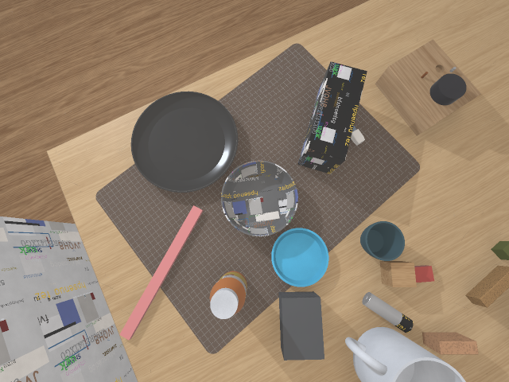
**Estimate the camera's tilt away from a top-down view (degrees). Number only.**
11

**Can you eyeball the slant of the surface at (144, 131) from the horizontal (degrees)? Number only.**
24

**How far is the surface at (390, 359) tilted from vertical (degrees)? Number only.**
0

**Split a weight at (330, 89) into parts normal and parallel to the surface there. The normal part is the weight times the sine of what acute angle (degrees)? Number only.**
90

